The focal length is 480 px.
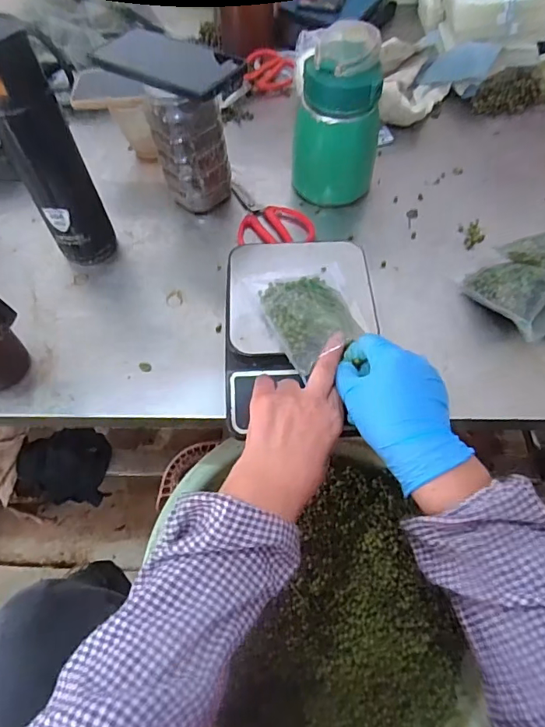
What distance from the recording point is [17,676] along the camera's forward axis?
350 millimetres

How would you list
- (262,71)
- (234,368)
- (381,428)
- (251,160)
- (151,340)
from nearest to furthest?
(381,428) → (234,368) → (151,340) → (251,160) → (262,71)

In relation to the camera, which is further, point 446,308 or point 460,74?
point 460,74

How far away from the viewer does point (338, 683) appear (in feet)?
1.54

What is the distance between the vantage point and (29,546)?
0.84 m

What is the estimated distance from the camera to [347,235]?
0.61 meters

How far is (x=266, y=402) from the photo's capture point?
14.71 inches

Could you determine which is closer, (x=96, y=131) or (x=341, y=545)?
(x=341, y=545)

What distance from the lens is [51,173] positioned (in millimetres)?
507

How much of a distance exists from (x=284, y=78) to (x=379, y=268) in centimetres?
41.8

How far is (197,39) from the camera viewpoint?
2.811 feet

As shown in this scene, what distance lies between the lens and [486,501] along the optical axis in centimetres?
30.4

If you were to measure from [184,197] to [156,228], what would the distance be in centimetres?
5.5

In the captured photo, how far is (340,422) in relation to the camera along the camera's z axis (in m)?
0.38

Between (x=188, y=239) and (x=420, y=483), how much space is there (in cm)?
42.6

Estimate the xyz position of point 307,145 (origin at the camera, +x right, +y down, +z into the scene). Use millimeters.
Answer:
(44, -271, 598)

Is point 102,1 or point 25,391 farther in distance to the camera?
point 102,1

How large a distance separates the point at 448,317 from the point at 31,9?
2.691ft

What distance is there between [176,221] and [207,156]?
96 millimetres

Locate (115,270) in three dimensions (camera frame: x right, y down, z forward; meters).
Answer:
(-0.193, -0.115, 0.593)

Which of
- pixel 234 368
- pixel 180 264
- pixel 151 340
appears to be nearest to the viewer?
pixel 234 368

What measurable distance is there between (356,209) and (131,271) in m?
0.30

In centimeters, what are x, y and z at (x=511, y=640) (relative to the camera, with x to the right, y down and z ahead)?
(14.2, 16.4, 28.6)
